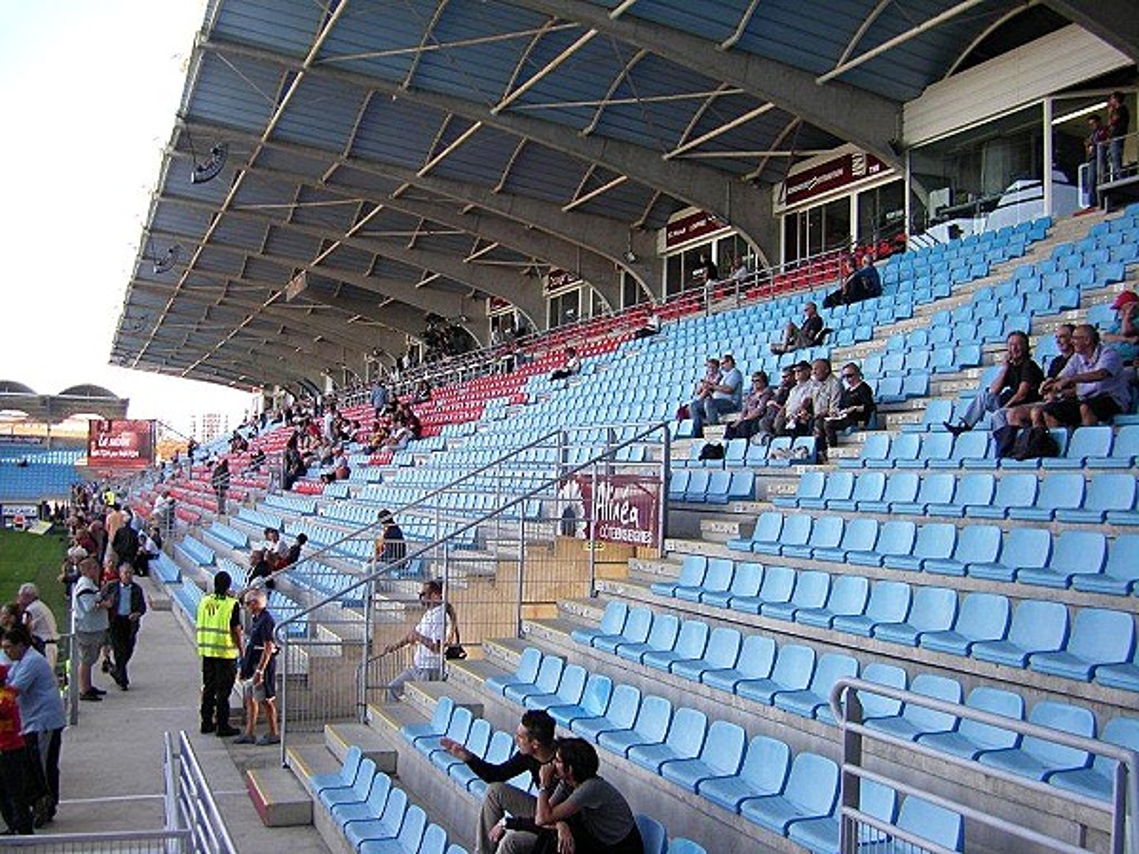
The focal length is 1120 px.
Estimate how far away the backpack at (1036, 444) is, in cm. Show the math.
Opposite edges: (1011, 449), (1060, 445)
True size ≈ 33.2 cm
Size in the image = √((1060 − 1011)² + (449 − 445)²) = 49 px
Distance = focal length × true size ÷ size in the image = 1120 × 33.2 ÷ 49 = 758.9 cm
